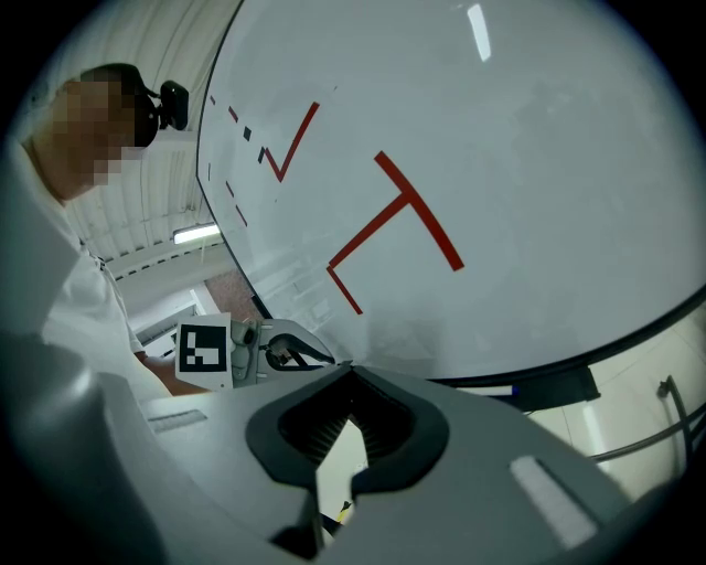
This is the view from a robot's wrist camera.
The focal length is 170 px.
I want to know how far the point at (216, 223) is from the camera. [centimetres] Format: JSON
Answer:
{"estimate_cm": 47.4}
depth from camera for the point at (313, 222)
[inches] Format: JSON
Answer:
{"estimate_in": 8.1}
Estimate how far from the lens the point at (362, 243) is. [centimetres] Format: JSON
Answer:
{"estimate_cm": 17.8}
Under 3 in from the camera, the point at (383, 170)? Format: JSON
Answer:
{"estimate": false}
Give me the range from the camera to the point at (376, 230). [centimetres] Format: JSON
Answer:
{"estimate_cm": 16.1}
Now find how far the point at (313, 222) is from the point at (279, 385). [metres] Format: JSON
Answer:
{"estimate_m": 0.186}
